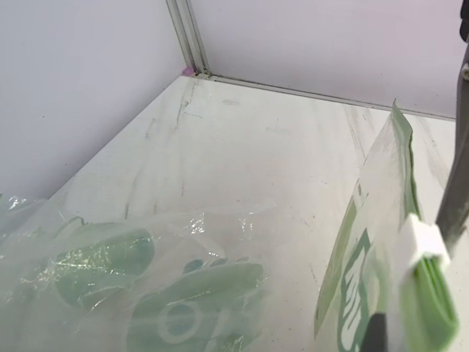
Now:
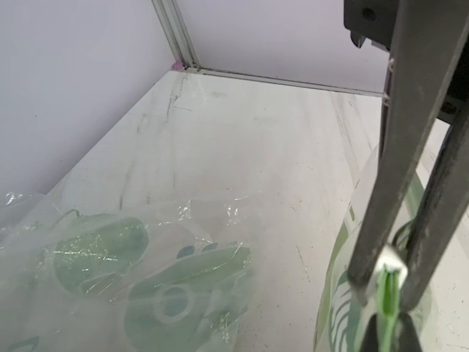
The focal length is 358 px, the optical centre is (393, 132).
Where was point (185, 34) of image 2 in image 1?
[198, 40]
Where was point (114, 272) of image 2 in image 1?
[118, 286]
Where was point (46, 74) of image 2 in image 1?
[57, 74]
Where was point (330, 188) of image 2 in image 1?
[345, 205]
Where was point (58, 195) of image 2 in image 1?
[62, 200]
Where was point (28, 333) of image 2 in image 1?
[23, 350]
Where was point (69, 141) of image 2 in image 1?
[75, 144]
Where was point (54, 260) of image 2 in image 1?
[54, 270]
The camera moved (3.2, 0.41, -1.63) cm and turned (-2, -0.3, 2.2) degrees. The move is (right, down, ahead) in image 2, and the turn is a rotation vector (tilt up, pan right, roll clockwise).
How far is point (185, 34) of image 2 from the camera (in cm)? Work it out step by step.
Match in image 1: (198, 40)
Lens distortion: small, but non-square pixels can throw off triangulation
Depth by eye ≈ 77.2 cm
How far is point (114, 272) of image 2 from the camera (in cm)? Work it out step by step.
Match in image 1: (118, 286)
Lens distortion: small, but non-square pixels can throw off triangulation
Depth by eye ≈ 45.1 cm
